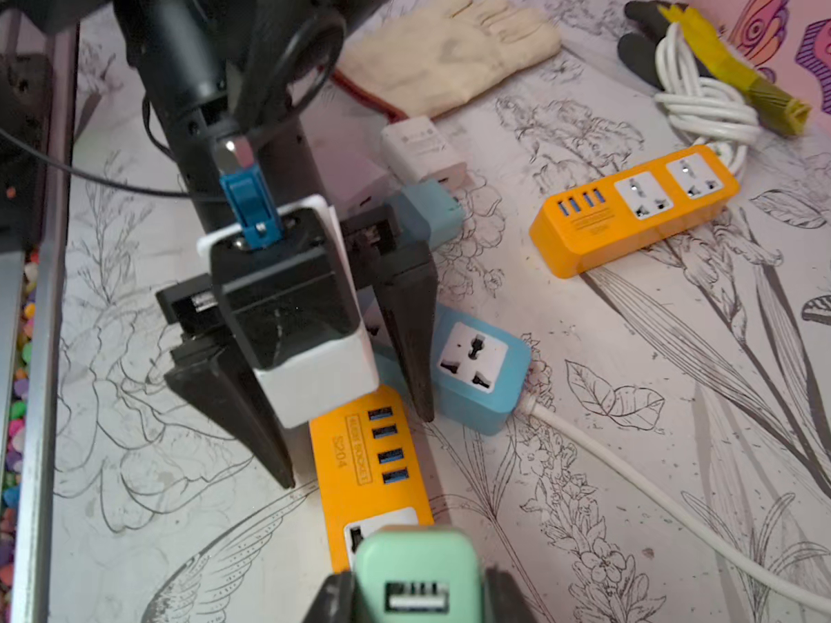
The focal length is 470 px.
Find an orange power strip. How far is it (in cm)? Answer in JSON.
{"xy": [642, 205], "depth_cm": 34.0}
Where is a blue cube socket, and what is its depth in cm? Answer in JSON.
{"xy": [477, 386], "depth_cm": 25.7}
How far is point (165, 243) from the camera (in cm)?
32.0
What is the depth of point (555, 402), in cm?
29.2
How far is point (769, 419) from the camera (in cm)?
30.4
